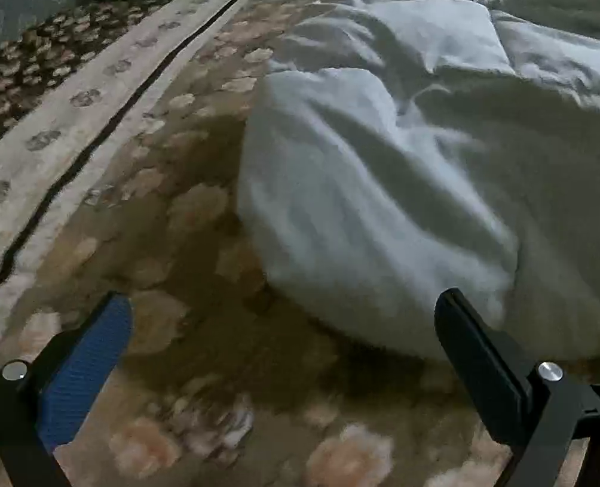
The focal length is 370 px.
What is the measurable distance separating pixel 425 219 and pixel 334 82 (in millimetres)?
80

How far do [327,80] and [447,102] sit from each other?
0.198 feet

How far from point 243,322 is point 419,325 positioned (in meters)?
0.091

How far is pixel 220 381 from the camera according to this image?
166 mm

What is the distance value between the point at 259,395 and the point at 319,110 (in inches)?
5.33

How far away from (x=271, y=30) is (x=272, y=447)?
1.923ft

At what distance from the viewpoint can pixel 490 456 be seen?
0.441 ft

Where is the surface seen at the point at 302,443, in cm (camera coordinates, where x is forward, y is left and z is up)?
(14.6, -0.2, -8.9)

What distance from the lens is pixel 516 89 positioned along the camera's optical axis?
13.9cm

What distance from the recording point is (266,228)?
15.1 cm

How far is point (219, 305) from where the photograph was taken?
196 mm

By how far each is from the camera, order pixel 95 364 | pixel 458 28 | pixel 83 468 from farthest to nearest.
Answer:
pixel 458 28 > pixel 83 468 > pixel 95 364

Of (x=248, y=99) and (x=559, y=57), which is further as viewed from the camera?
(x=248, y=99)

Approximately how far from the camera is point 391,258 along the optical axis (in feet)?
0.458

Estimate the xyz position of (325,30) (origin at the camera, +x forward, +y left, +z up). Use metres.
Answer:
(0.182, -0.016, 0.120)

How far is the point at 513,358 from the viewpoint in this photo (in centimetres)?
7.4

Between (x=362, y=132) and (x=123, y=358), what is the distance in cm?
16.3

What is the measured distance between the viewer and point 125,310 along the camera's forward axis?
0.103 metres

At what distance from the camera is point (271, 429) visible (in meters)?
0.151

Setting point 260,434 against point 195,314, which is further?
point 195,314

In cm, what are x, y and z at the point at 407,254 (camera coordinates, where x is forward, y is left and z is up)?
(14.0, -4.2, -0.5)

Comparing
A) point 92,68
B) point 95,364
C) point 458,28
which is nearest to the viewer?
point 95,364

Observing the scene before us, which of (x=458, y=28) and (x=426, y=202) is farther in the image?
(x=458, y=28)
